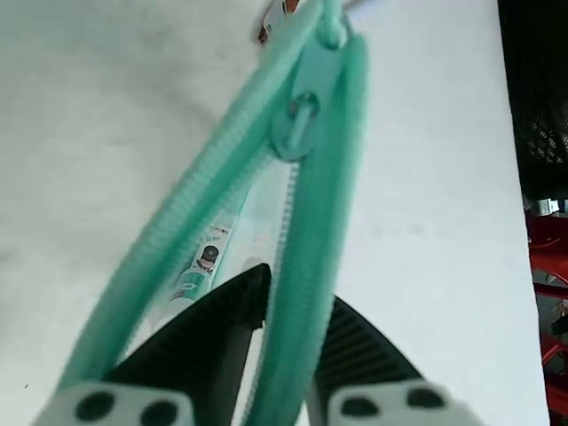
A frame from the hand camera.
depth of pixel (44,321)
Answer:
Looks like 23cm.
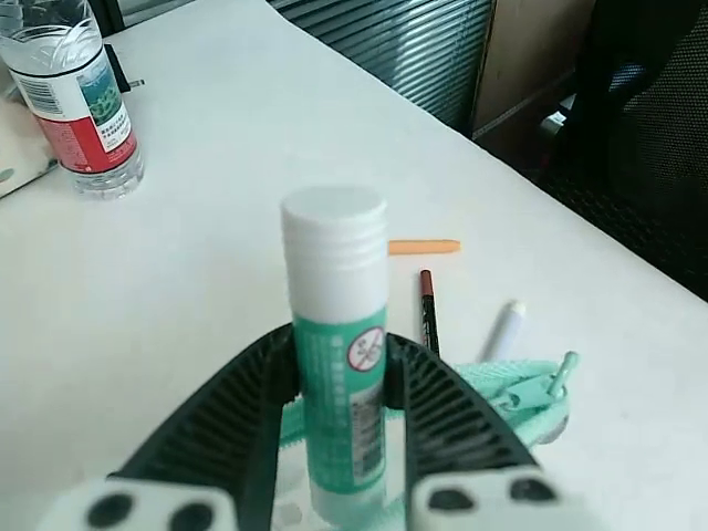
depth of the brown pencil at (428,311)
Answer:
Looks like 39cm.
